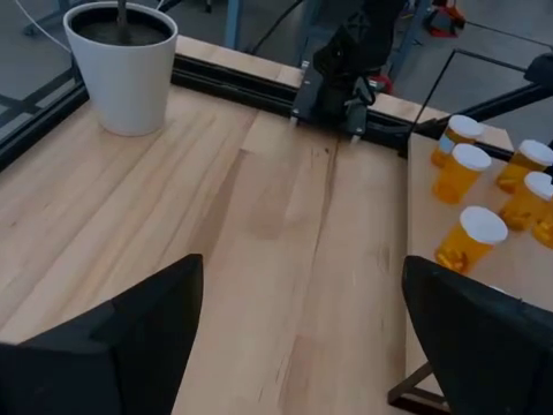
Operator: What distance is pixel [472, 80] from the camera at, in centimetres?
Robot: 321.3
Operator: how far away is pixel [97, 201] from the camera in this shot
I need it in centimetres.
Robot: 44.3
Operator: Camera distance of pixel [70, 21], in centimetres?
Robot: 45.3
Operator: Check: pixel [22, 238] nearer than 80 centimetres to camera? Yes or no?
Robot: yes
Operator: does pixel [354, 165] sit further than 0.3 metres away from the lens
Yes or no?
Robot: yes
